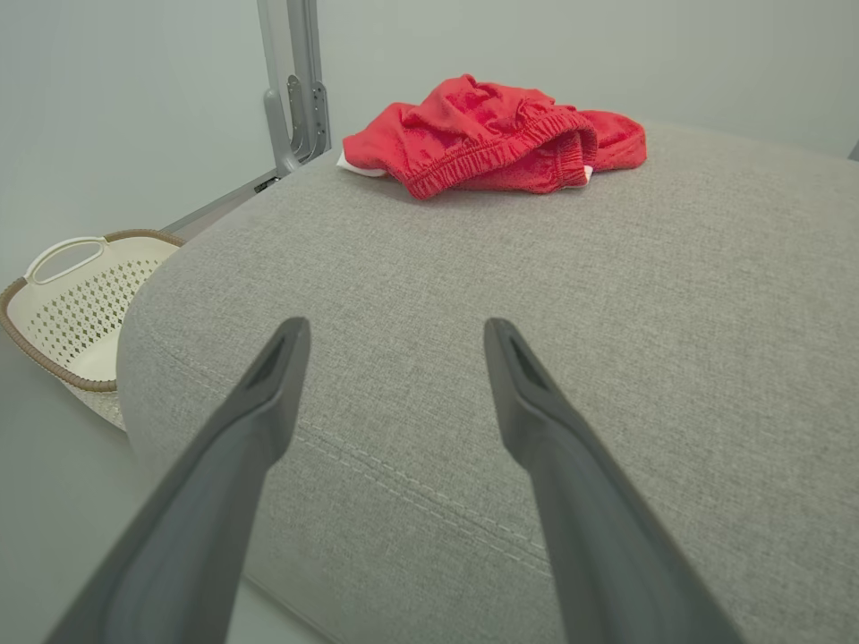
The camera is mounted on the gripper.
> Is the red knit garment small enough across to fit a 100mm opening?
Yep.
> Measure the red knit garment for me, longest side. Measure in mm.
221
